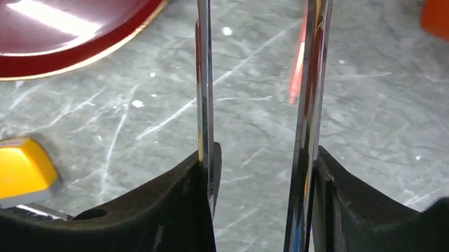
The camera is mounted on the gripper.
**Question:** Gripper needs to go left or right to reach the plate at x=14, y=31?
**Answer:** Looks like left.

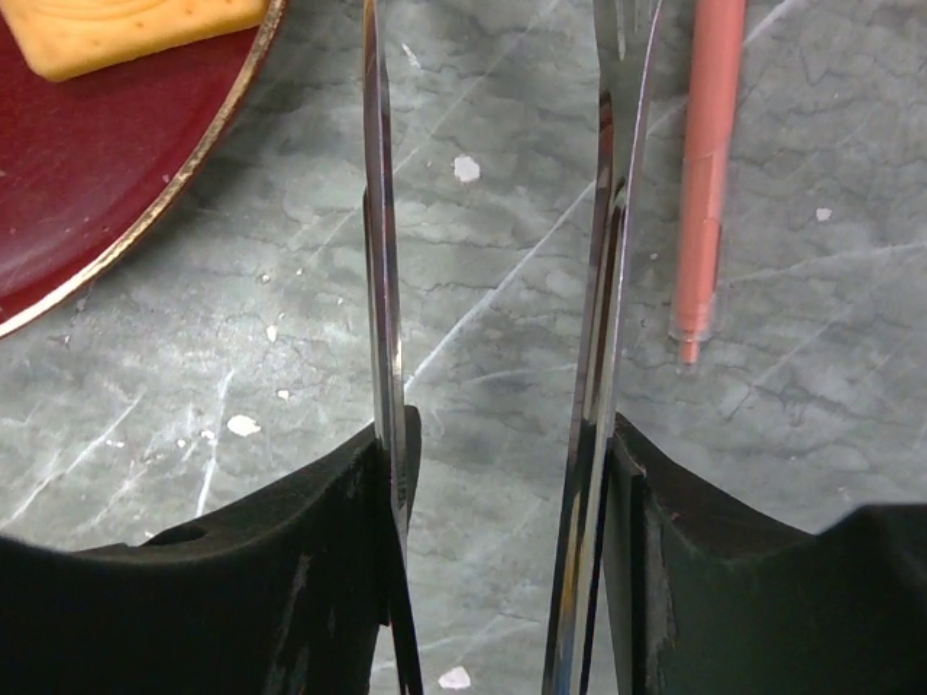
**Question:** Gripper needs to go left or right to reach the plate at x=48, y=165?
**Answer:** Looks like left.

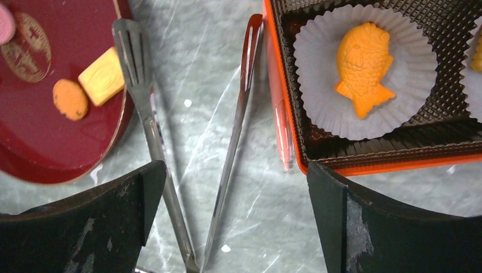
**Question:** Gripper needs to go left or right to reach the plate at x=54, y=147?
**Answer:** Looks like left.

